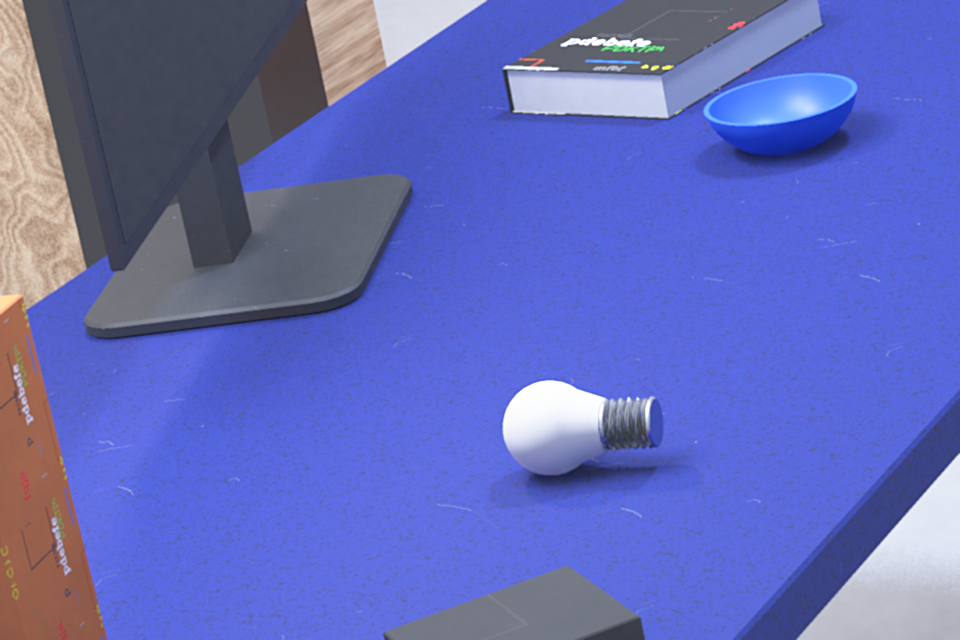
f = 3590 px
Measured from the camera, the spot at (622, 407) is 1.76m away.
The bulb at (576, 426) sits 1.76m from the camera.
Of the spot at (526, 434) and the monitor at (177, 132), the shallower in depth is the spot at (526, 434).
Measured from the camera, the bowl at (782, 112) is 2.23m away.
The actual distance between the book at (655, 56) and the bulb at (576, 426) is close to 0.61m.
